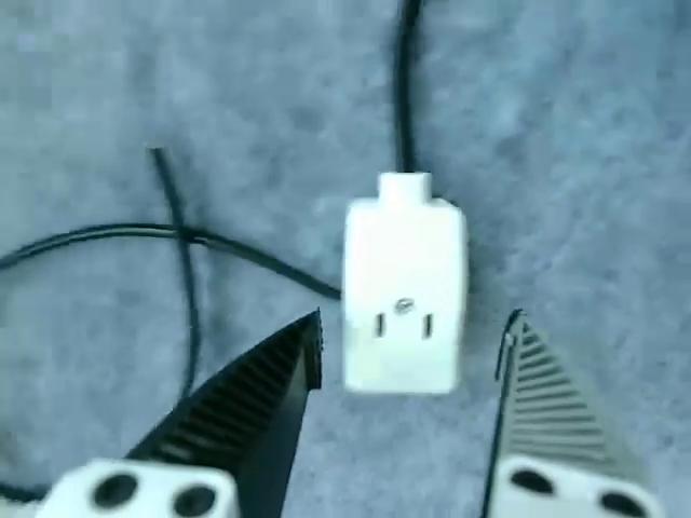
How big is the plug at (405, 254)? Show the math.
Real span ≈ 5.4 cm
Edges: (405, 174), (405, 393)
Span in the image = 393 - 174 = 219 px
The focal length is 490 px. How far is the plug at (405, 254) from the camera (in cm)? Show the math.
Depth = focal length * real span / span in the image = 490 * 5.4 / 219 = 12.1 cm
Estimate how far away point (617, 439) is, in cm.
8.2
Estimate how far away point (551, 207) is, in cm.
12.6
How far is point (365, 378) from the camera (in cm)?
12.1
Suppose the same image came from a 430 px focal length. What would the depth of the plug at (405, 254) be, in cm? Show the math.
Depth = focal length * real span / span in the image = 430 * 5.4 / 219 = 10.6 cm
